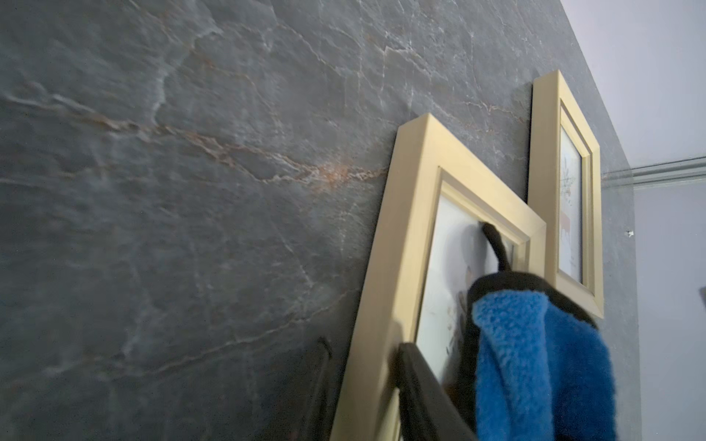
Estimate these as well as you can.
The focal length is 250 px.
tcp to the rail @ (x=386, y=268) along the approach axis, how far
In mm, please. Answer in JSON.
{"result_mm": 22}
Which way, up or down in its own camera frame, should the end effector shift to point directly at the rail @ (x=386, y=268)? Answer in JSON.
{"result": "up"}
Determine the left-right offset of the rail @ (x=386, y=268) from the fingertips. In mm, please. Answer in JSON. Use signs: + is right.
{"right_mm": 14}
